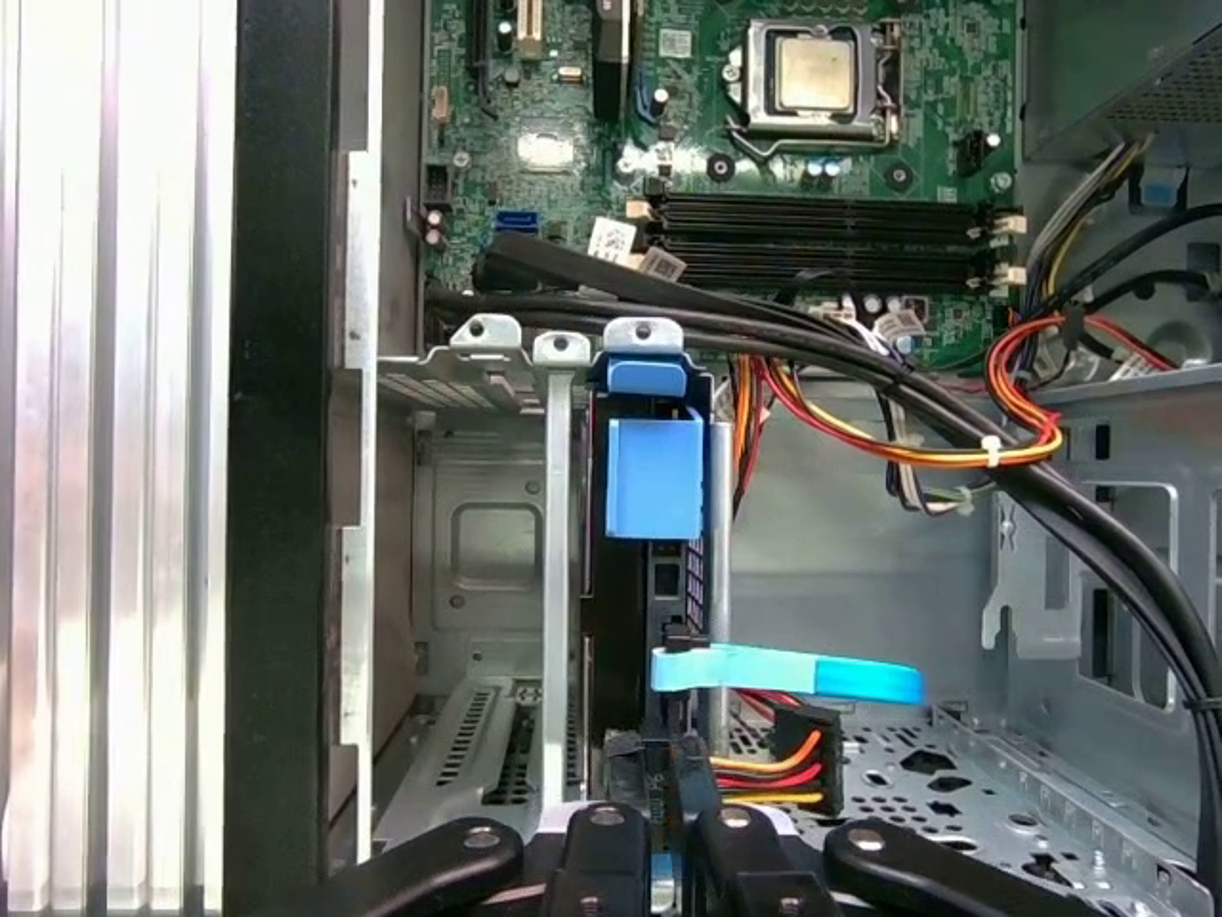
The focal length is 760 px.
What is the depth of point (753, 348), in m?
0.24
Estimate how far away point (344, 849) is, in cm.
15.3
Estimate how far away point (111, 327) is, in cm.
31.4
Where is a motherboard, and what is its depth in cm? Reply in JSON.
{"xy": [825, 142], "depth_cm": 31.1}
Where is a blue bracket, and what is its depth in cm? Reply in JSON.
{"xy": [728, 663], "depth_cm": 15.9}
